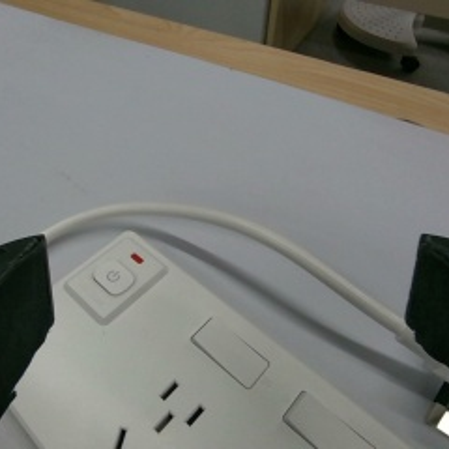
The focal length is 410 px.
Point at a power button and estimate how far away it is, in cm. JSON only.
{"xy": [113, 275], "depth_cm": 17.6}
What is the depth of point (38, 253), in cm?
8.6
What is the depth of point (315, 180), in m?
0.255
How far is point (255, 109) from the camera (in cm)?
30.5
